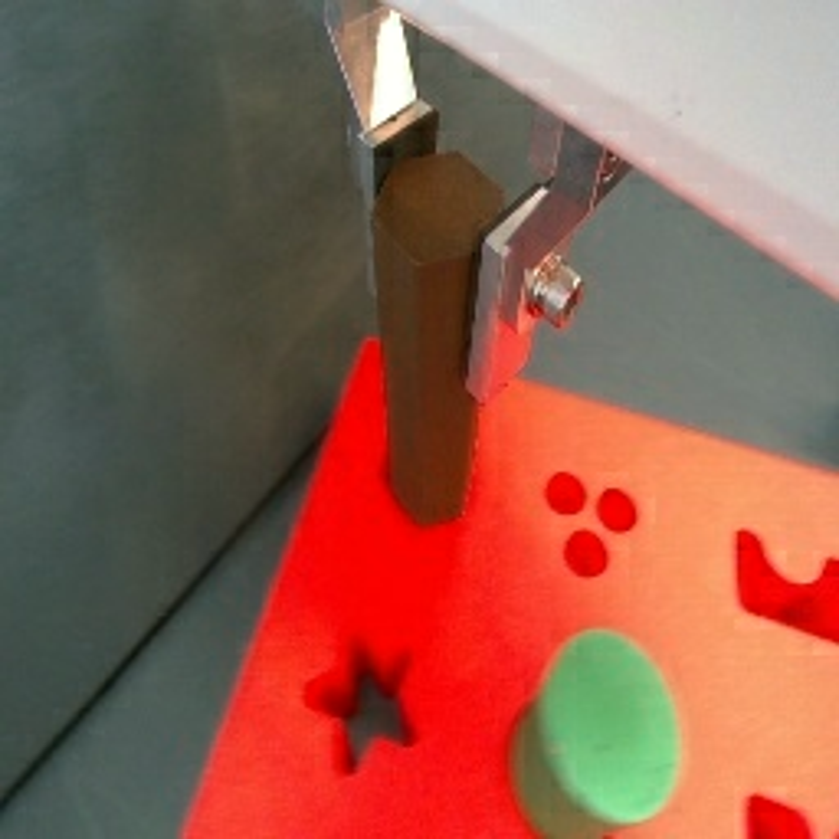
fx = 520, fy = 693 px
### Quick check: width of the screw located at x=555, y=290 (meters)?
It measures about 0.012 meters.

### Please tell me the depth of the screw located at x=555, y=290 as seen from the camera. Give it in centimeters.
About 10.9 centimeters from the camera.

